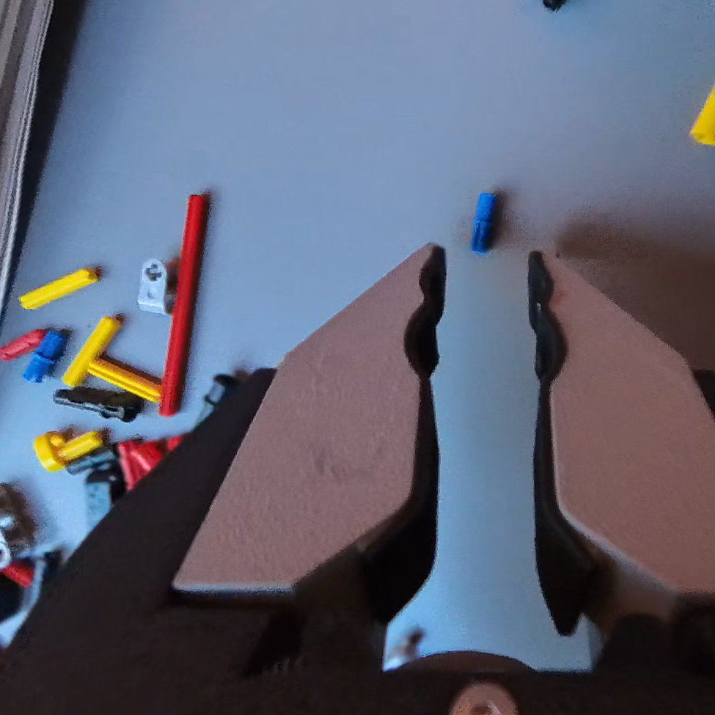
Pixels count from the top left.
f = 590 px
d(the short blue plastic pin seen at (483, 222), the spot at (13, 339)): 147 mm
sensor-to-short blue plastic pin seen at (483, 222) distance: 150 mm
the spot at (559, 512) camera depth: 70 mm
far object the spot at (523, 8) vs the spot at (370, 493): The spot at (523, 8)
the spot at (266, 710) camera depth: 56 mm
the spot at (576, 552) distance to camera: 67 mm
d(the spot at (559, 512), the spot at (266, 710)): 36 mm
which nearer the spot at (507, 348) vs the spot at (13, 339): The spot at (507, 348)
